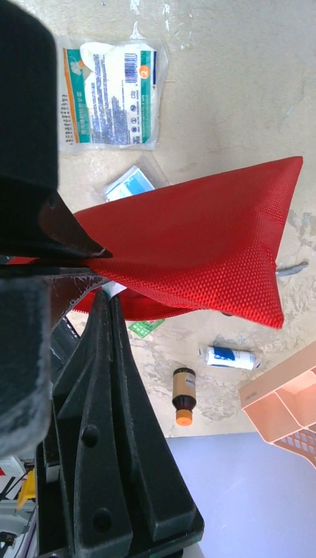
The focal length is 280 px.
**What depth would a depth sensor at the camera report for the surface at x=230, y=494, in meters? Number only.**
0.649

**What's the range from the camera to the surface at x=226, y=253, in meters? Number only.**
0.103

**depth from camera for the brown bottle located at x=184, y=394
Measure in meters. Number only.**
0.510

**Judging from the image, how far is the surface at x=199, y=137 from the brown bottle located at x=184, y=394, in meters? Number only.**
0.414

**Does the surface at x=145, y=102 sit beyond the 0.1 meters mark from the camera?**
yep

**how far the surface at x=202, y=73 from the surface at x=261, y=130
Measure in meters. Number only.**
0.083

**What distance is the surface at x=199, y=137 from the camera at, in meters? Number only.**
0.306

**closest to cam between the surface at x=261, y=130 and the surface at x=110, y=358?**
surface at x=110, y=358

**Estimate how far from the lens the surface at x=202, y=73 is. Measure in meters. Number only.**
0.272

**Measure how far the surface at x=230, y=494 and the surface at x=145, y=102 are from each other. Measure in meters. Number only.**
0.788

